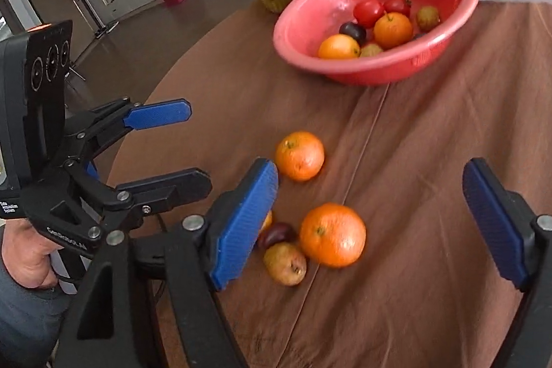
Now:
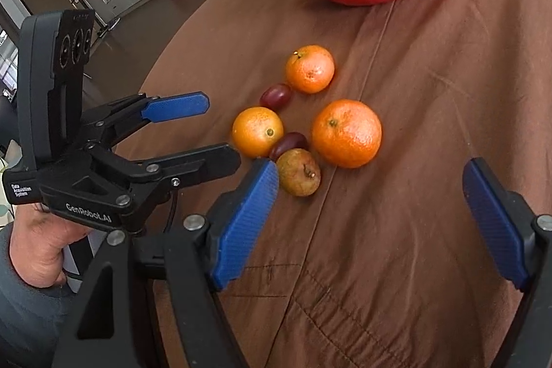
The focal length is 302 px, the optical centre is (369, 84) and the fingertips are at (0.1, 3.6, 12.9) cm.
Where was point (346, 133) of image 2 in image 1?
[332, 241]
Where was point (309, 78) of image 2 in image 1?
[298, 169]
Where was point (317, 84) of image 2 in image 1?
[306, 174]
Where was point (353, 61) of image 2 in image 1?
[343, 149]
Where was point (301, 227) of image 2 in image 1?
[287, 309]
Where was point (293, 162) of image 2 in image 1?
[281, 259]
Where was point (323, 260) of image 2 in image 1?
[306, 341]
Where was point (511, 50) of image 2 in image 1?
[501, 159]
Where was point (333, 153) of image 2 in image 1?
[319, 257]
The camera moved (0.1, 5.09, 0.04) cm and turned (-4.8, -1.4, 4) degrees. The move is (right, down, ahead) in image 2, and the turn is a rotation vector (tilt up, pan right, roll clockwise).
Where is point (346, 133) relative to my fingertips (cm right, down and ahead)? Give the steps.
Match in image 1: (332, 241)
Lens distortion: too large to triangulate
Depth by eye ≈ 15.8 cm
Right of the camera = (x - centre x) × depth / focal length = (346 - 369) × 15.8 / 302 = -1.2 cm
Down from the camera = (y - centre y) × depth / focal length = (133 - 84) × 15.8 / 302 = 2.6 cm
Offset = (right, down, depth) - fingertips = (-1.2, 2.6, 15.8) - (0.1, 3.6, 12.9) = (-1.3, -1.0, 2.9) cm
Between the fingers? no
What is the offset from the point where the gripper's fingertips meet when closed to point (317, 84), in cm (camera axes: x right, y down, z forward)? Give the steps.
Match in image 1: (306, 174)
Lens distortion: too large to triangulate
Depth by eye ≈ 21.3 cm
Right of the camera = (x - centre x) × depth / focal length = (317 - 369) × 21.3 / 302 = -3.7 cm
Down from the camera = (y - centre y) × depth / focal length = (84 - 84) × 21.3 / 302 = 0.0 cm
Offset = (right, down, depth) - fingertips = (-3.7, 0.0, 21.3) - (0.1, 3.6, 12.9) = (-3.8, -3.6, 8.4) cm
Between the fingers? no
